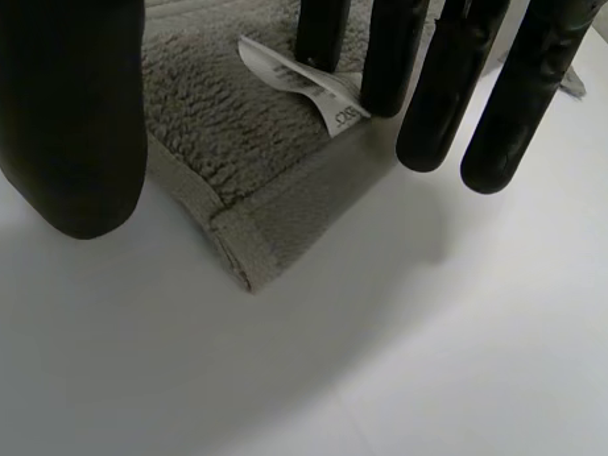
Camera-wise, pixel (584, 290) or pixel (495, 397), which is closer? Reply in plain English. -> Pixel (495, 397) is nearer the lens.
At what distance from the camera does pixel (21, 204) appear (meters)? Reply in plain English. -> It's 0.100 metres away.
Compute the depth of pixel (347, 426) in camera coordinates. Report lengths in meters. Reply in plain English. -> Depth: 0.112 metres.
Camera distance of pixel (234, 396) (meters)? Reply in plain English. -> About 0.103 metres from the camera.
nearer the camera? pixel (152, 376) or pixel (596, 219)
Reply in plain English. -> Pixel (152, 376), by the look of it.
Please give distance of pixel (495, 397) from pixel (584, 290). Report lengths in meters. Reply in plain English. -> Roughly 0.078 metres in a straight line.
